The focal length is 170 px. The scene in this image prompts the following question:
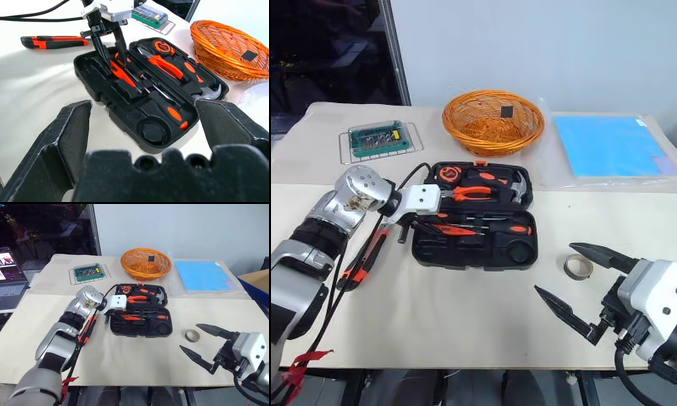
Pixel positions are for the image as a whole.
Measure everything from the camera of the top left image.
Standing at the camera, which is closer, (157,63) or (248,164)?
(248,164)

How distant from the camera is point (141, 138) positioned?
0.797 ft

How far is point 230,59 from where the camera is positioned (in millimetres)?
388

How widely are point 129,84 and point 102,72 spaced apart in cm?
5.9

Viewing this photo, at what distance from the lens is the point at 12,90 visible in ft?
0.877

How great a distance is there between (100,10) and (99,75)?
0.369ft

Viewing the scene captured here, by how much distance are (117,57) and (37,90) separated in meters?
0.167

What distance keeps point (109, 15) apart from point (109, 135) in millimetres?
178

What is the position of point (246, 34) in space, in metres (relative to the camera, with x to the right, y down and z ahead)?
(0.362, -0.209, 0.528)

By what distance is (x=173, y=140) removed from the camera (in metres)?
0.246

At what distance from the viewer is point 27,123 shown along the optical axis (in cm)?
23.7

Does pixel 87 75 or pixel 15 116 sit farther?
pixel 87 75

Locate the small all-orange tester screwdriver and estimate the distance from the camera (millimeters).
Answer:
(118, 72), 332 millimeters

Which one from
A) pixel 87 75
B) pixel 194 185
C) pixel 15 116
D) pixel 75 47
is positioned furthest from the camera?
pixel 75 47

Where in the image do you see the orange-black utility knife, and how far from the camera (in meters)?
[56,41], 0.356 meters

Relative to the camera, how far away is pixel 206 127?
9.0cm

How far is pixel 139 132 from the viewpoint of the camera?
0.257 m

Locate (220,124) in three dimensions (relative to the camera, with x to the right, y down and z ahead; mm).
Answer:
(40, 11, 76)

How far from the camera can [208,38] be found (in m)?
0.548
